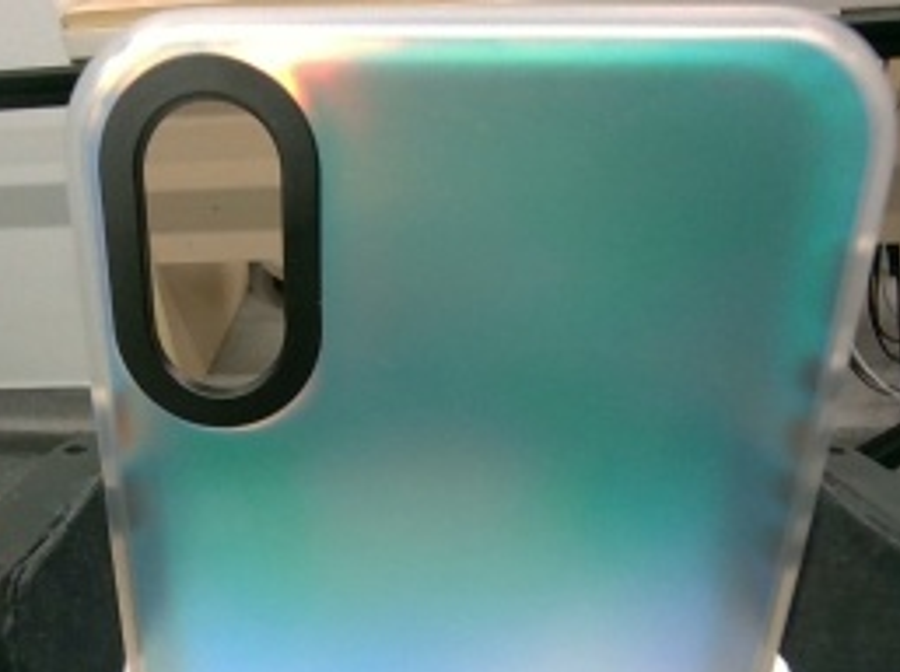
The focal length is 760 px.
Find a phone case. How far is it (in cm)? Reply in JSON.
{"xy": [471, 435], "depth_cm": 7.5}
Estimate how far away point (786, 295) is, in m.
0.070
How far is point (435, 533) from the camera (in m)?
0.079
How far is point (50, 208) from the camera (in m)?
1.317
